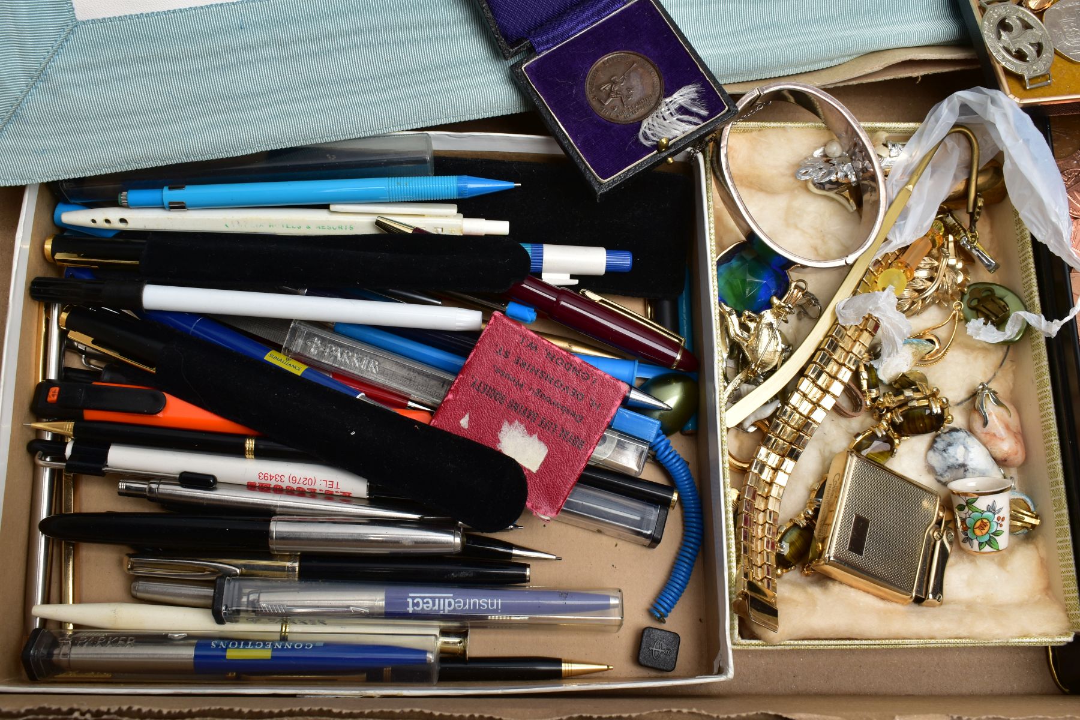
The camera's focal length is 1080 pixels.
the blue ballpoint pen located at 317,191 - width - 0.7 centimeters
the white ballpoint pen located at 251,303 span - 14.3 centimeters
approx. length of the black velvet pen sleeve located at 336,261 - 12.2 centimeters
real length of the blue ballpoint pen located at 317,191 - 13.0 centimeters
